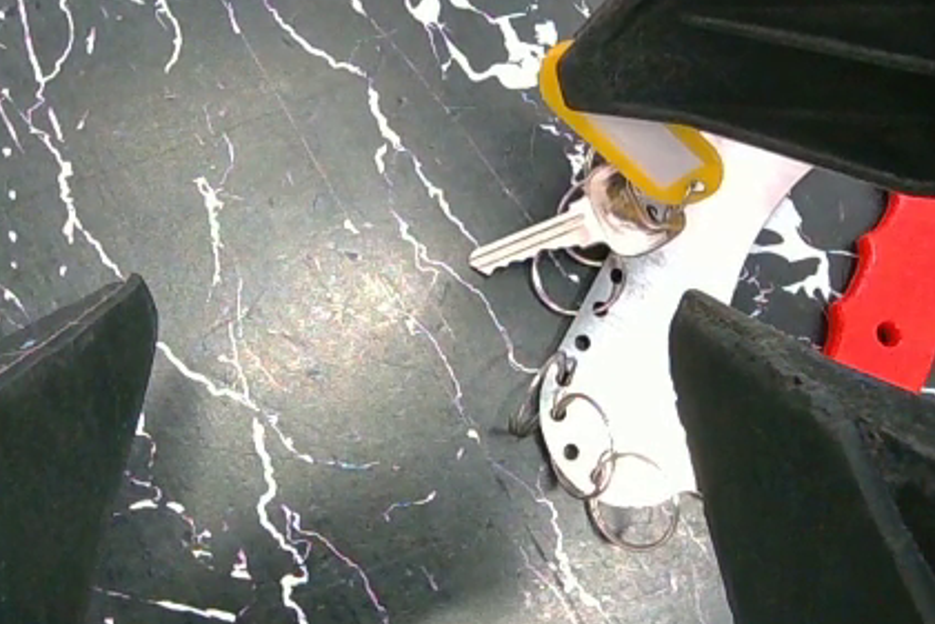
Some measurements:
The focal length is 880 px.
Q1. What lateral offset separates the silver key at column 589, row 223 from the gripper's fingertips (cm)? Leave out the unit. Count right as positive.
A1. +4.5

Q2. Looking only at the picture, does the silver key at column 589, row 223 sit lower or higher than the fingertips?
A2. Higher

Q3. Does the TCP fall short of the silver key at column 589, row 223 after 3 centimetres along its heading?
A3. Yes

